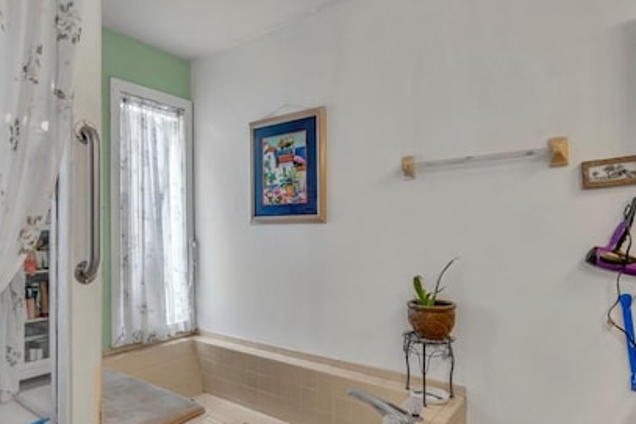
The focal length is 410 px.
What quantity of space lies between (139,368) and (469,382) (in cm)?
168

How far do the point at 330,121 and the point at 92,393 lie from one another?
165cm

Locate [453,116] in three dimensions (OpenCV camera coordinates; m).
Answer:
(0.55, -0.40, 1.88)

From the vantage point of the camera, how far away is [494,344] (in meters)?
1.76

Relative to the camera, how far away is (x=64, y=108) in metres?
0.95

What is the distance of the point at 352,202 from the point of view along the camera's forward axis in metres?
2.12

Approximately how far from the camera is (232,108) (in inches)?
101

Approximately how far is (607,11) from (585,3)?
0.08 m

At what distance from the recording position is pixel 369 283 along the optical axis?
6.74 ft

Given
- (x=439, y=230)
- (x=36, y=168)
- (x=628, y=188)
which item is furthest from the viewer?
(x=439, y=230)

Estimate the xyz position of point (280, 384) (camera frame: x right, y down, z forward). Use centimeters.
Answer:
(-21, 92, 214)

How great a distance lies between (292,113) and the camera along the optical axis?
2.30 meters

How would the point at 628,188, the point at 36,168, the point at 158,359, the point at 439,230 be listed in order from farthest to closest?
the point at 158,359
the point at 439,230
the point at 628,188
the point at 36,168

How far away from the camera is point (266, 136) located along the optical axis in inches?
94.7

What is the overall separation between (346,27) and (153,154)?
52.2 inches

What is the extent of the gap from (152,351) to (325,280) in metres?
1.10

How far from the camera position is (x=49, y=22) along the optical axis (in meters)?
0.94

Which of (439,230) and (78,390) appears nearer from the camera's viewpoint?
(78,390)

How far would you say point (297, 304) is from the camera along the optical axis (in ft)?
7.43

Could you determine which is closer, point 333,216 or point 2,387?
point 2,387

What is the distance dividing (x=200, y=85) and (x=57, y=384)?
6.98ft

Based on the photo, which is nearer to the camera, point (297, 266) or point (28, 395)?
point (28, 395)

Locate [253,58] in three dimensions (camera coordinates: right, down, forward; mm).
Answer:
(-405, -913, 2472)
